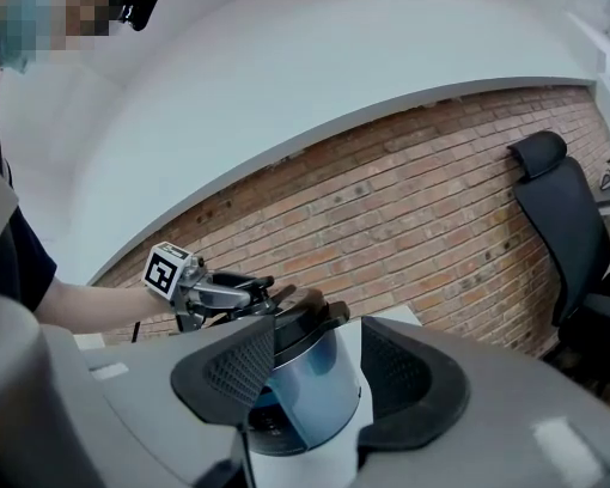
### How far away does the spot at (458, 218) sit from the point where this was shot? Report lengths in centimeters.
about 53.4 centimeters

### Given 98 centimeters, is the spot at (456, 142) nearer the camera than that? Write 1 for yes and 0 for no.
1

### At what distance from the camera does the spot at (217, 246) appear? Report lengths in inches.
about 31.2 inches

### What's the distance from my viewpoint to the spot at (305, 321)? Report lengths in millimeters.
about 243 millimeters

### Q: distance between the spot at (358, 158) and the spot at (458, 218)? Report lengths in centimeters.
about 44.3 centimeters

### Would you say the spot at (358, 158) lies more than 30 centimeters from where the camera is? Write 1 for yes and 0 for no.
1

